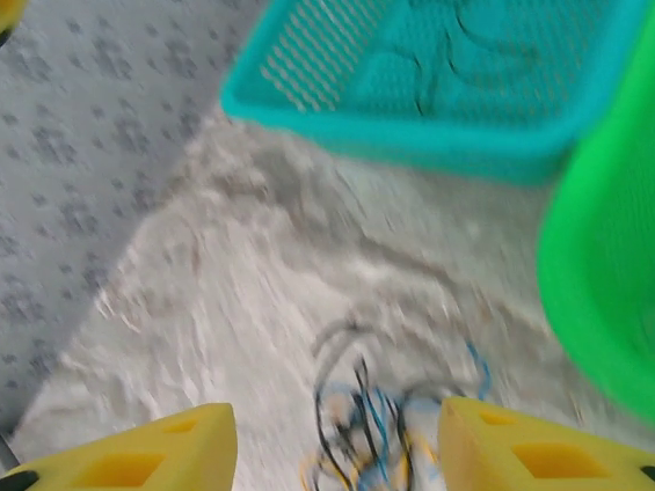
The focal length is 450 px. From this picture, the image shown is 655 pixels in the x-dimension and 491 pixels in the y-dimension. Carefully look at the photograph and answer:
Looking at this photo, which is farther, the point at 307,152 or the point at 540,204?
the point at 307,152

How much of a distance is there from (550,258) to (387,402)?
0.154m

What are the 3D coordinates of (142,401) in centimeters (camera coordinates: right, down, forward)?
(-16.5, 13.9, 40.1)

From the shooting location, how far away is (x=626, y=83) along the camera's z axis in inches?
7.85

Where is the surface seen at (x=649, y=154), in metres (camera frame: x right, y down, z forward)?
(0.157, -0.044, 0.218)

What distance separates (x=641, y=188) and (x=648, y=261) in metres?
0.047

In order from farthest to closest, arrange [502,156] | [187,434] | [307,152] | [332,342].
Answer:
[307,152], [332,342], [502,156], [187,434]

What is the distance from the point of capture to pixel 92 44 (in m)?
0.487

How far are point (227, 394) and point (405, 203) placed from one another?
20.6cm

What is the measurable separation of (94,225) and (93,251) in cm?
3.3

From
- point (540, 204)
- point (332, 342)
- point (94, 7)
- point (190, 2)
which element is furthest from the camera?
point (190, 2)

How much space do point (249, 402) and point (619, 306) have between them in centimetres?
25.6

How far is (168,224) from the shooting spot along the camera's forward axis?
19.16 inches

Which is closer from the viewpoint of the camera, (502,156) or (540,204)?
(502,156)

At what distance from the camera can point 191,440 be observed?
0.074m

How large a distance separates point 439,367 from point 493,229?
100 mm

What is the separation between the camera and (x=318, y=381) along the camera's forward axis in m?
0.325

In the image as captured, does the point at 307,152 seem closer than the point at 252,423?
No

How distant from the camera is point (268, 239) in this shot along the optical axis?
0.407m

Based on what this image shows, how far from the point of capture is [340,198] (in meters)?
0.385

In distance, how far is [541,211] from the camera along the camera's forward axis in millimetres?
297

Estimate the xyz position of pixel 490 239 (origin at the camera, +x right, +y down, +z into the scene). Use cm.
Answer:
(11.1, -0.4, 30.6)

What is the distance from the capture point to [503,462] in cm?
6.4
